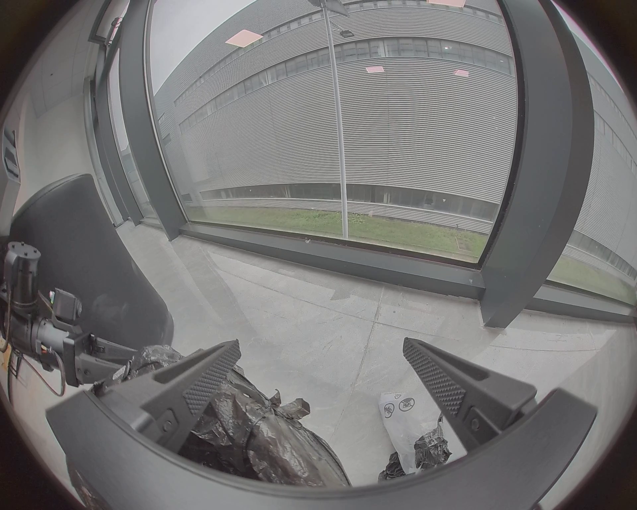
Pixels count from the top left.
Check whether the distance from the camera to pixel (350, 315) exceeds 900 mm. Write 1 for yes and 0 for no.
0
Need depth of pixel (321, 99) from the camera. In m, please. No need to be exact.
Approximately 0.32 m.
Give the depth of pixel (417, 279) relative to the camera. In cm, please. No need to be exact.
39 cm, roughly.
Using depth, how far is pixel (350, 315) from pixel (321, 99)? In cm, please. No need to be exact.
It's about 51 cm.
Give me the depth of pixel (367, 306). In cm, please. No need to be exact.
Estimated at 39 cm.
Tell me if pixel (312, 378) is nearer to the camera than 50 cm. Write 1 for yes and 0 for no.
1
